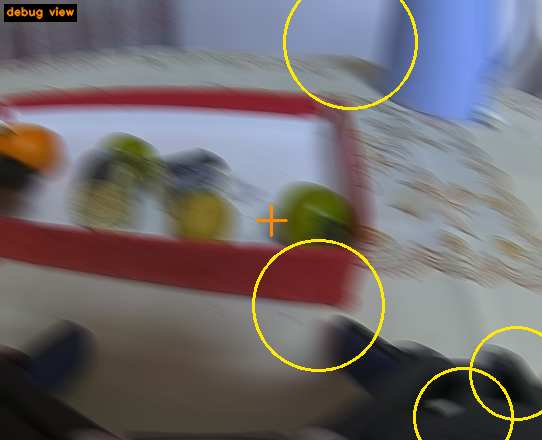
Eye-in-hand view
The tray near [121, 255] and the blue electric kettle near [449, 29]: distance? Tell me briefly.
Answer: Best guess: 41.1 centimeters.
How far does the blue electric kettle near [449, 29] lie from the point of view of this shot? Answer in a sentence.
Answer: It's 36.7 centimeters away.
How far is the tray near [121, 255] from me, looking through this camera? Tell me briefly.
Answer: Around 16.0 centimeters.
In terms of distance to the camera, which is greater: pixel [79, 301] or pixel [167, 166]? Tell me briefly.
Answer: pixel [167, 166]
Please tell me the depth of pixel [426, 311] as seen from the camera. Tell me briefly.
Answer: Somewhere near 17.4 centimeters.
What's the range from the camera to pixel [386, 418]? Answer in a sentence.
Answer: It's 6.3 centimeters away.
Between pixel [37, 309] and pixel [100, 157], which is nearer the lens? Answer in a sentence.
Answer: I'd say pixel [37, 309].
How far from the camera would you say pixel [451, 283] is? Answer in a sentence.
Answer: It's roughly 19.0 centimeters from the lens.
